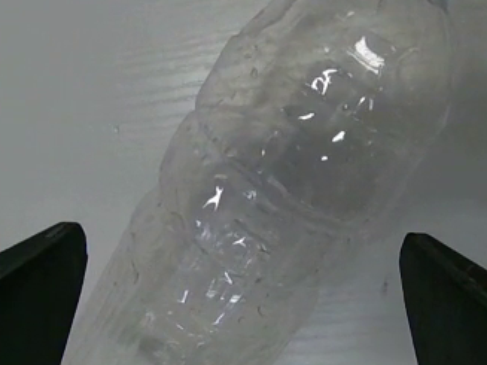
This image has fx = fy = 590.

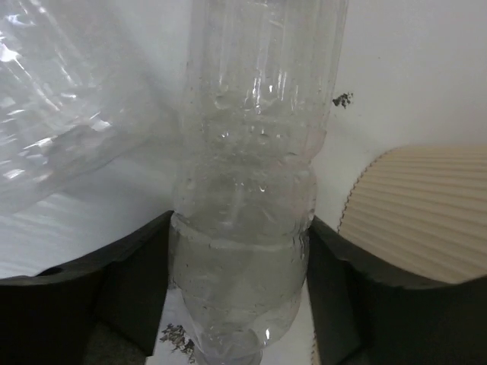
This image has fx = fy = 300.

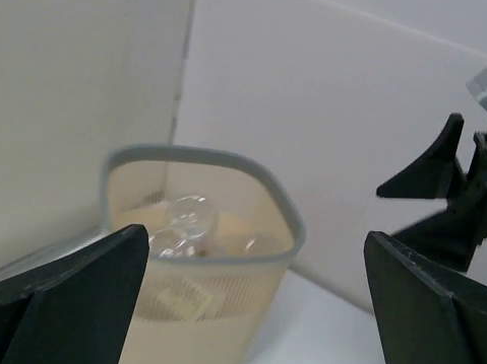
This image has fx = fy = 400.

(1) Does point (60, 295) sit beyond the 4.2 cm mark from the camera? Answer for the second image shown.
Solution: yes
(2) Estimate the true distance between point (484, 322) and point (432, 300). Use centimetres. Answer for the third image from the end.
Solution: 2.9
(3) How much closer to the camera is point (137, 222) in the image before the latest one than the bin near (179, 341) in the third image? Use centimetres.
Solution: 33.4
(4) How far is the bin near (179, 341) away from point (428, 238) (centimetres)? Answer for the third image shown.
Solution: 31.1
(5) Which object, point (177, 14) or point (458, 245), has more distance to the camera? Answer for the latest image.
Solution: point (177, 14)
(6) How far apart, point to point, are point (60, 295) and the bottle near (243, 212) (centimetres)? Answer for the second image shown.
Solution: 7.6
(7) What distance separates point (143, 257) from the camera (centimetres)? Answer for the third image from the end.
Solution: 17.9
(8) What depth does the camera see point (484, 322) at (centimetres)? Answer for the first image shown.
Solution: 9.2
